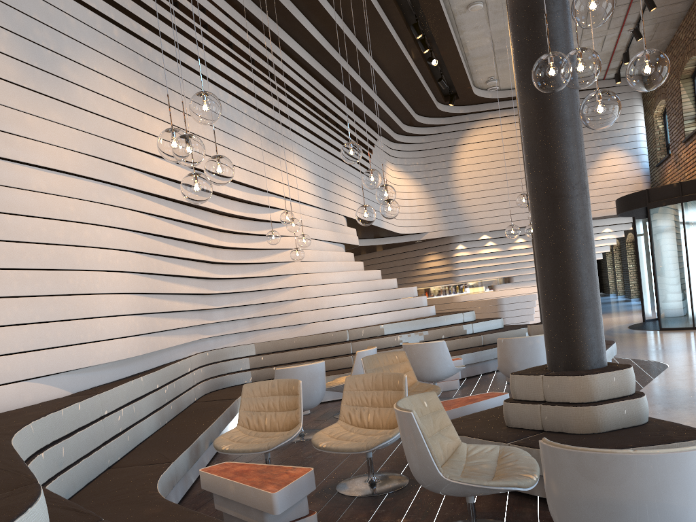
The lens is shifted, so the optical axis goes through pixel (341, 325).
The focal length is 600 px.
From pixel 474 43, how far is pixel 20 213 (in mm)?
10605

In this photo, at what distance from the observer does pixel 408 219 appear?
15.7m

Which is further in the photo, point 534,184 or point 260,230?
point 260,230

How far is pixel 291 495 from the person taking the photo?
10.9 feet

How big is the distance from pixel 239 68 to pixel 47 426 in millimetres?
5526

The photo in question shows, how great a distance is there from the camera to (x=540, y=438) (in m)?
3.68

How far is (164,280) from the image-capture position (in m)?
5.84

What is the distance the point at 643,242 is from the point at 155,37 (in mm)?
12007

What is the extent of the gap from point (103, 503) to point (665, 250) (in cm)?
1136

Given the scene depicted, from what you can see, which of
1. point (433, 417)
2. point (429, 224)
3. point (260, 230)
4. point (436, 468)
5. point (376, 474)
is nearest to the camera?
point (436, 468)

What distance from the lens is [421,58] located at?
1197 centimetres

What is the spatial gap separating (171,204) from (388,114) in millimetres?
8937

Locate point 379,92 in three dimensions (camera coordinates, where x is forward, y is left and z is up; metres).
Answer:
(12.55, -0.81, 4.90)

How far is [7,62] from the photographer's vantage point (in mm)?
3997

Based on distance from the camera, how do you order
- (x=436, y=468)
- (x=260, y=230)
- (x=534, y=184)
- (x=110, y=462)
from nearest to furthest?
(x=436, y=468), (x=534, y=184), (x=110, y=462), (x=260, y=230)

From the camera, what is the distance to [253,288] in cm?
809

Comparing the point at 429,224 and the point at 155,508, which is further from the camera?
the point at 429,224

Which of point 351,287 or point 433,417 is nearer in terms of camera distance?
point 433,417

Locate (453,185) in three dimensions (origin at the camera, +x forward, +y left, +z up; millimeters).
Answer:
(15853, -2962, 3702)

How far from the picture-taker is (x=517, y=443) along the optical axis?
12.0ft

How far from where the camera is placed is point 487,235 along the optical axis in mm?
16128

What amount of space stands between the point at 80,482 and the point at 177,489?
0.86 metres

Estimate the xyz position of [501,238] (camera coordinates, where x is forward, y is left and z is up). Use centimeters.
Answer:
(1638, -440, 239)
